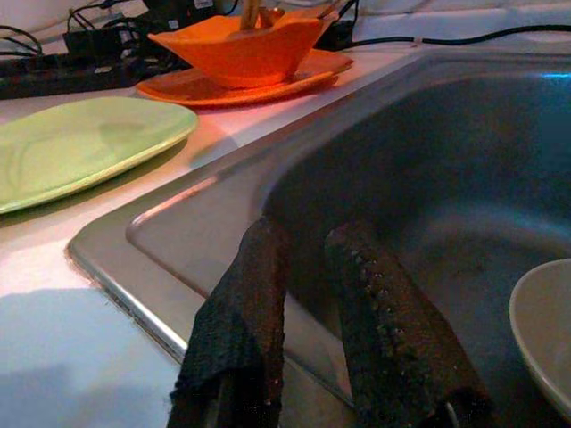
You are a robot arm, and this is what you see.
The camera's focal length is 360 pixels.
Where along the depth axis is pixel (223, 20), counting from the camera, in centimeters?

~45.3 cm

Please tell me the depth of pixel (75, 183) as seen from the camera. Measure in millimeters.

~203 mm

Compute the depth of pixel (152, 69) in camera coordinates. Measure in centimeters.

~52.7 cm

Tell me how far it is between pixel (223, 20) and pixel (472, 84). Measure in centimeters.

~30.8 cm

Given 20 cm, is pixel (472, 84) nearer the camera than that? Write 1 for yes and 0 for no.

0

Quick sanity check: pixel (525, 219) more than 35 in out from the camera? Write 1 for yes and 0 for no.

0

